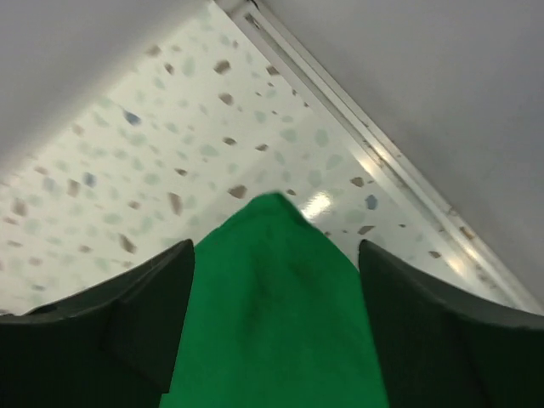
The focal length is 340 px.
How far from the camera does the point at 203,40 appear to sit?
39.7 centimetres

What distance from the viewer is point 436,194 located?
1.291 ft

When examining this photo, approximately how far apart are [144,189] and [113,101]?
4.58 inches

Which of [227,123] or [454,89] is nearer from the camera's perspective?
[454,89]

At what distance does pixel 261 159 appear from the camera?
1.235 feet

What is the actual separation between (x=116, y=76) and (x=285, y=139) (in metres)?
0.225

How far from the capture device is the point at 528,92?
0.665 feet

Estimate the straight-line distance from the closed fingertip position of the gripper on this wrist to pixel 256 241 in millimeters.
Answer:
219

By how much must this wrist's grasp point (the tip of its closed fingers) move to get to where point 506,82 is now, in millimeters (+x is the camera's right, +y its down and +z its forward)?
(146, -99, 61)

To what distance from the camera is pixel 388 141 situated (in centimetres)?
39.5

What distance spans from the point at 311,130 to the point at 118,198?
0.778 ft

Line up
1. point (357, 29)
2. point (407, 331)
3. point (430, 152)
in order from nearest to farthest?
point (407, 331)
point (357, 29)
point (430, 152)

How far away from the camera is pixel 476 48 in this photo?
0.693ft

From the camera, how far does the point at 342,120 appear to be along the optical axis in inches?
15.14

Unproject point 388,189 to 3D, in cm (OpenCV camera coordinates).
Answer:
(12.1, -2.1, 36.6)

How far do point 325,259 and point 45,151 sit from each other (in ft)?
1.186

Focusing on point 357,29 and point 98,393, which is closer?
point 98,393

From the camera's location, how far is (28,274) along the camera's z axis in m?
0.394

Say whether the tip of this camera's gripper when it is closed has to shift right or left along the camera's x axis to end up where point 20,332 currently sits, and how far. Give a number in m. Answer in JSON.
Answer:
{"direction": "left", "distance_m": 0.037}

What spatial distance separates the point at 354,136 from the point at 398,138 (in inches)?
2.09

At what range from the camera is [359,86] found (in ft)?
1.232

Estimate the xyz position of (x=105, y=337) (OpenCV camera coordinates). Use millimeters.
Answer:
(-38, 28, 73)

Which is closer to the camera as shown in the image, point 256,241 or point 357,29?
point 357,29

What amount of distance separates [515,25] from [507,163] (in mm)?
118

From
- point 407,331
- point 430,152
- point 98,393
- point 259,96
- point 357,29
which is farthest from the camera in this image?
point 259,96

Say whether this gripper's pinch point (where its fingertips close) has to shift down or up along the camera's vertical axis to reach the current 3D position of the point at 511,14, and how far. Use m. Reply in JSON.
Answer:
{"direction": "up", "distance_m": 0.123}

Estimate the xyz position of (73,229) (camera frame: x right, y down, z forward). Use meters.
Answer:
(-0.243, 0.023, 0.393)
